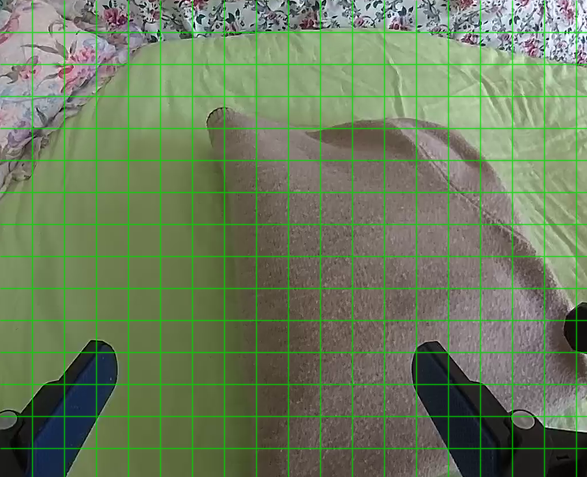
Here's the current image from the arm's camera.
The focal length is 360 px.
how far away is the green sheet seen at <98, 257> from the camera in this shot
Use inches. 10.9 inches.
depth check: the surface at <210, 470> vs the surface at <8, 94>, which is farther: The surface at <8, 94>.
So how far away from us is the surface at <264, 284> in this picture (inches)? 7.7 inches.
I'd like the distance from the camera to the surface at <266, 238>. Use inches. 8.3 inches.
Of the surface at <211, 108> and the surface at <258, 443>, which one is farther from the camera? The surface at <211, 108>.
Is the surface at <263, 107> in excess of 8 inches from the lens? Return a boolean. True
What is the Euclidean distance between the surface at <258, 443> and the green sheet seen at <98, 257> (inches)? 8.3 inches.
